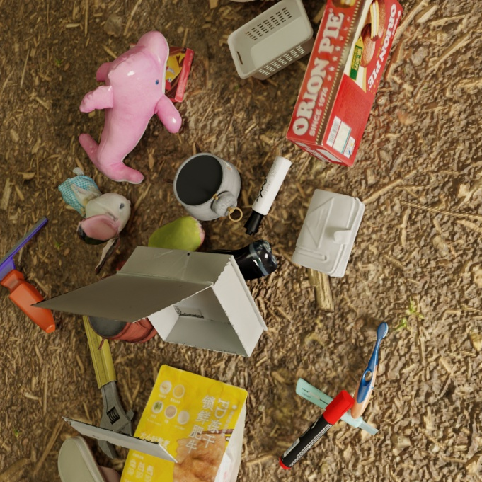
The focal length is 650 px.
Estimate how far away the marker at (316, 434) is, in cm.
88.4
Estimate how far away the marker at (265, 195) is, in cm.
97.4
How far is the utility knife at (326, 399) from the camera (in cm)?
88.6
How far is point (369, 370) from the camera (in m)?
0.86
